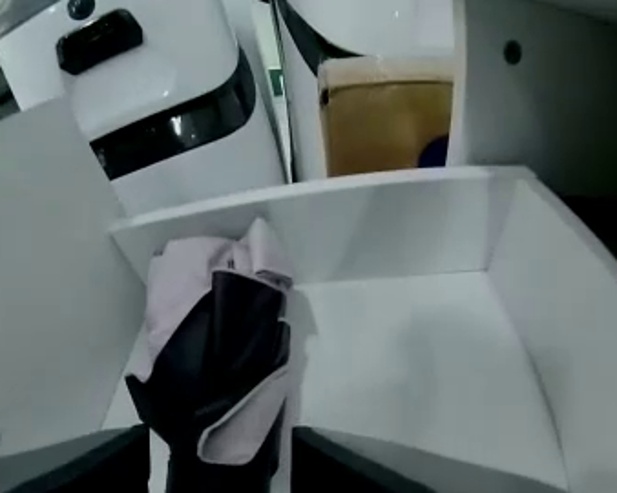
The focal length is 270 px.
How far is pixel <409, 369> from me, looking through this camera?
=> Roughly 17.2 cm
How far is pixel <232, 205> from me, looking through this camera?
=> Roughly 17.3 cm
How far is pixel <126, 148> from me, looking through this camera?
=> Roughly 49.9 cm
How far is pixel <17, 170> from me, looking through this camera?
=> Roughly 10.1 cm
